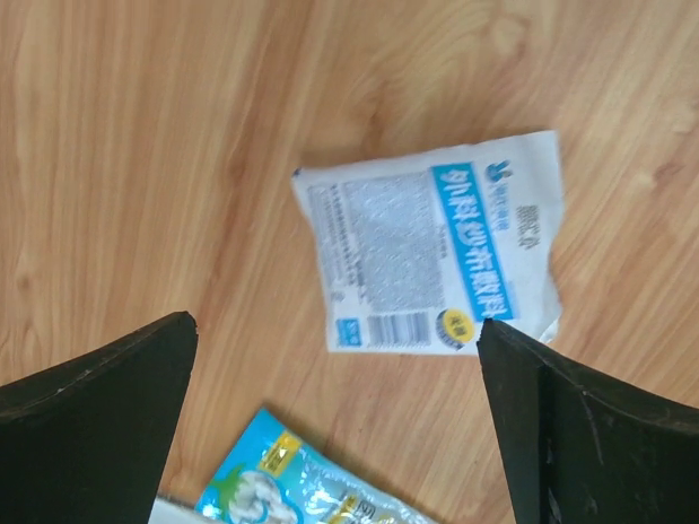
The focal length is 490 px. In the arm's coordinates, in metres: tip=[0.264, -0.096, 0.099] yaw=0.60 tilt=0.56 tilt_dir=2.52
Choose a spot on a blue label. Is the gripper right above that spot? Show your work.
Blue label: pixel (453, 175)
Going straight down, the gripper lands at: (375, 254)
Gap right in the image ≈ 0.032 m
Gap up in the image ≈ 0.036 m
Image right, in the arm's axes = (cos(yaw), sin(yaw)) = (cos(0.60), sin(0.60)) = (0.825, 0.565)
Image up, in the arm's axes = (-sin(yaw), cos(yaw)) = (-0.565, 0.825)
Move = gap right × image right + gap up × image up = 0.032 × (0.825, 0.565) + 0.036 × (-0.565, 0.825) = (0.006, 0.048) m
Target = tip + move = (0.264, -0.096) + (0.006, 0.048) = (0.270, -0.048) m
Distance to move = √(0.006² + 0.048²) = 0.048 m
Lined up (within 0.02 m)? 0.048 ≥ 0.02, so no
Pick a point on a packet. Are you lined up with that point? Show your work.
Packet: pixel (437, 220)
Going straight down, the gripper lands at: (375, 254)
Gap right in the image ≈ 0.026 m
Gap up in the image ≈ 0.017 m
Image right, in the arm's axes = (cos(yaw), sin(yaw)) = (cos(0.60), sin(0.60)) = (0.825, 0.565)
Image up, in the arm's axes = (-sin(yaw), cos(yaw)) = (-0.565, 0.825)
Move = gap right × image right + gap up × image up = 0.026 × (0.825, 0.565) + 0.017 × (-0.565, 0.825) = (0.012, 0.029) m
Target = tip + move = (0.264, -0.096) + (0.012, 0.029) = (0.276, -0.067) m
Distance to move = √(0.012² + 0.029²) = 0.031 m
Lined up (within 0.02 m)? 0.031 ≥ 0.02, so no
